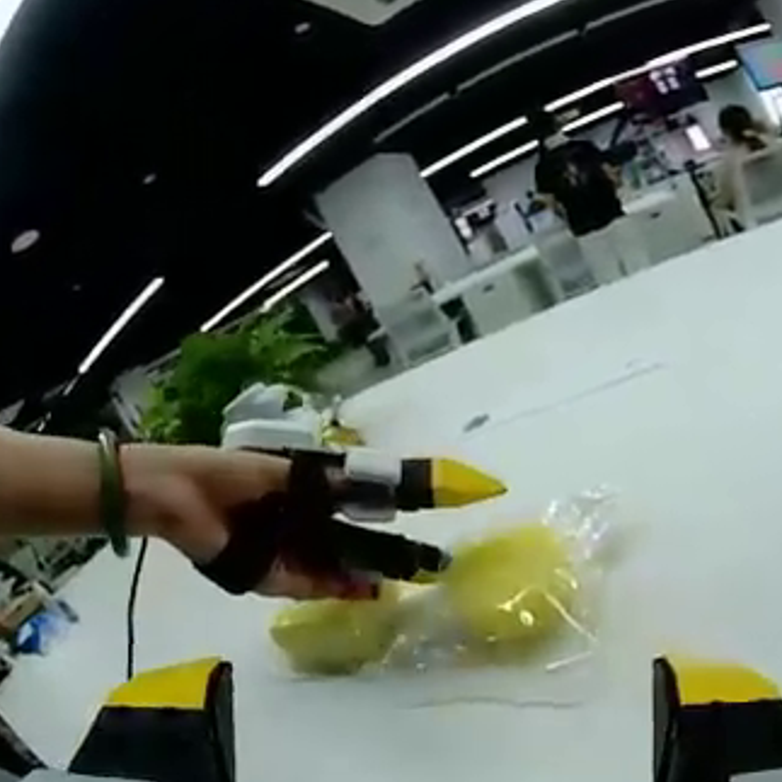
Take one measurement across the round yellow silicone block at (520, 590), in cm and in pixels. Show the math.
Actual size ≈ 7.1 cm
Opposite edges: (459, 617), (573, 569)
Apparent size = √((573 - 459)² + (617 - 569)²) = 124 px
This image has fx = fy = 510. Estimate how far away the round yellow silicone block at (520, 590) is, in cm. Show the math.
Distance from the camera = focal length · actual size / apparent size = 510 · 7.1 / 124 = 29.2 cm
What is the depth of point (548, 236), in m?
3.07
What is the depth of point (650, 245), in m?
2.65
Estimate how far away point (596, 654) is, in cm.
24.5
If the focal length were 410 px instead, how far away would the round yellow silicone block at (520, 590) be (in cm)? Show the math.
Distance from the camera = focal length · actual size / apparent size = 410 · 7.1 / 124 = 23.5 cm
